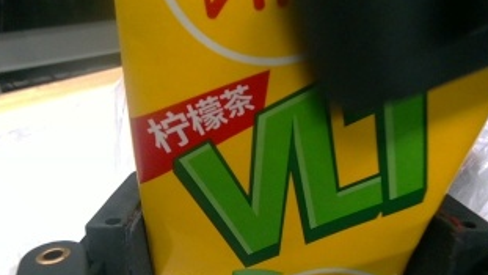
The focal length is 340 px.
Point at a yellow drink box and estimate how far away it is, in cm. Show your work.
Location: (292, 189)
Opposite edges: (136, 156), (467, 152)
Size in the image = √((467 - 136)² + (156 - 152)²) = 331 px
True size ≈ 6.1 cm
Depth = focal length × true size / size in the image = 340 × 6.1 / 331 = 6.3 cm
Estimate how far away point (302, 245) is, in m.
0.073
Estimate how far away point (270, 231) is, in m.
0.071
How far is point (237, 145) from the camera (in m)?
0.061
